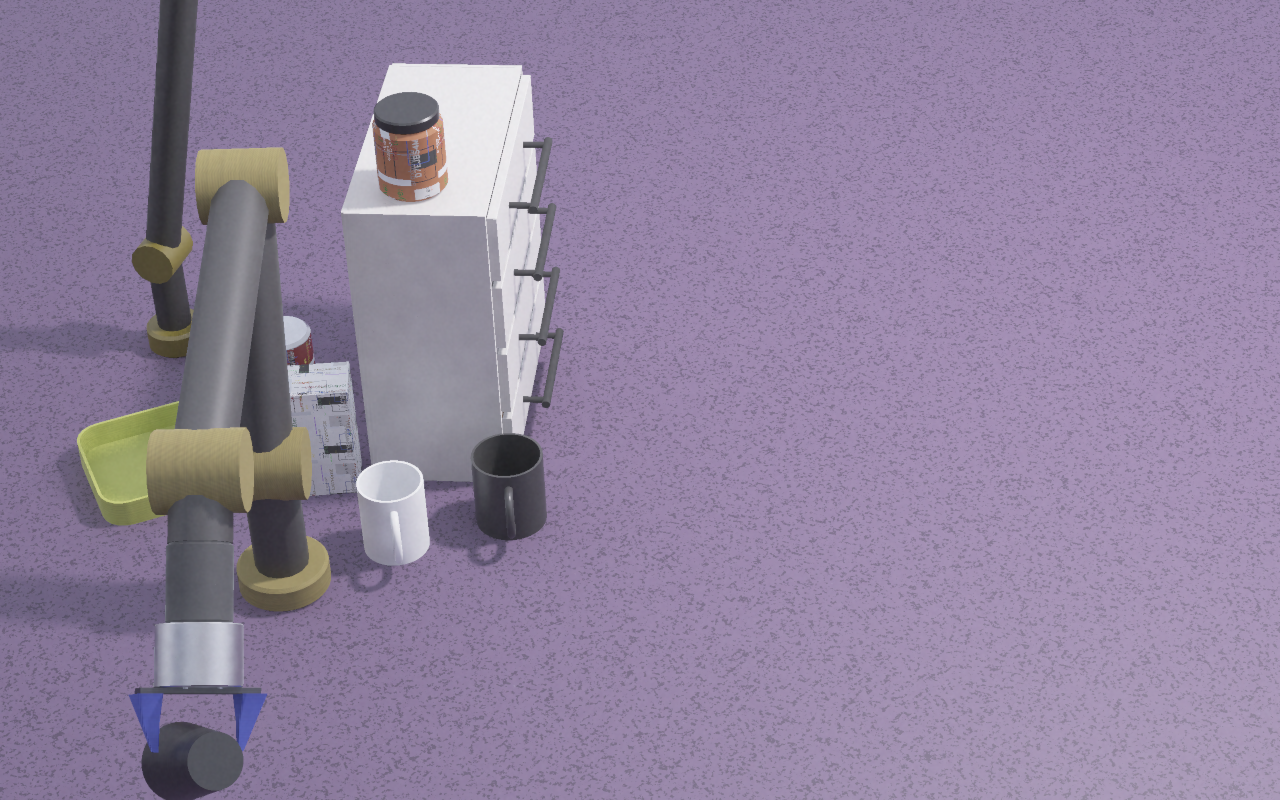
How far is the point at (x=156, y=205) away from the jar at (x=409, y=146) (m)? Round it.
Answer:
0.5 meters
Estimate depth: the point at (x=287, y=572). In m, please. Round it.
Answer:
2.9 meters
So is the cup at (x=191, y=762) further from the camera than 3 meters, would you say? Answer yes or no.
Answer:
No
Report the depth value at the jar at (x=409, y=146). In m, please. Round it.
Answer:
2.8 meters
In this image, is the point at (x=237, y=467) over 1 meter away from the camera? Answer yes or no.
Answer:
Yes
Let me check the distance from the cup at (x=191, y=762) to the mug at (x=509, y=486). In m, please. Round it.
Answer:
0.7 meters
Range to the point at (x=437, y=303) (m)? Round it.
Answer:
2.9 meters
